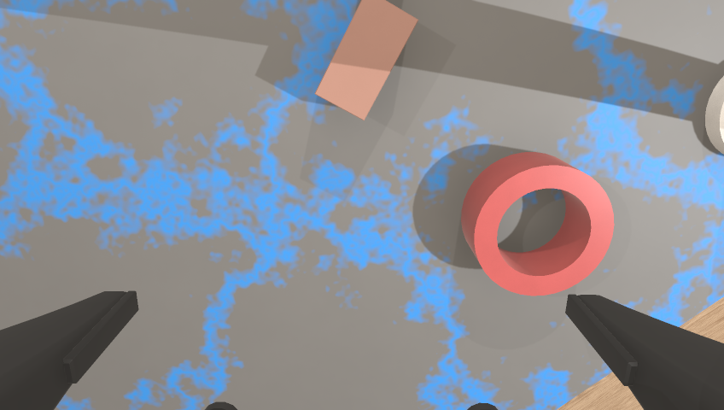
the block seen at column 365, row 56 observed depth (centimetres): 34
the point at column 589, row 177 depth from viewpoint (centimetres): 38
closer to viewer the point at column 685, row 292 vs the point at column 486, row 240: point at column 486, row 240
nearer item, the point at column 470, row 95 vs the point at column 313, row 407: point at column 470, row 95
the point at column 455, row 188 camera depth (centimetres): 43
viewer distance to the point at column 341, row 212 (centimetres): 43
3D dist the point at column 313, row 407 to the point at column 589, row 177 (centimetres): 34
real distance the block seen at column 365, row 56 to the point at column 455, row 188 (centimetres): 15
